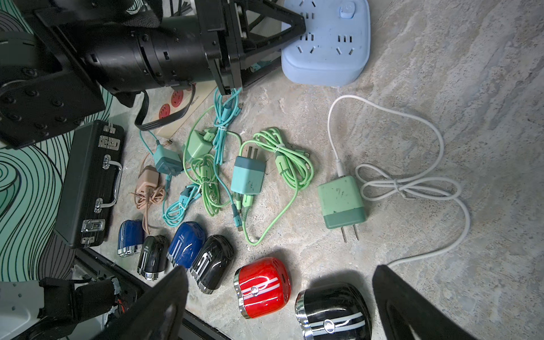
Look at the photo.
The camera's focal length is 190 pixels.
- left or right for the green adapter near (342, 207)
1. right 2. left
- 1
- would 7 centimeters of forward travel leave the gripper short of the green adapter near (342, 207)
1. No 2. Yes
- 2
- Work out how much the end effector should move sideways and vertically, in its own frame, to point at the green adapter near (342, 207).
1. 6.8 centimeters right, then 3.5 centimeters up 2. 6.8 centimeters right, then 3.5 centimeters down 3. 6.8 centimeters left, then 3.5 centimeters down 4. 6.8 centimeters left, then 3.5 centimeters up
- 2
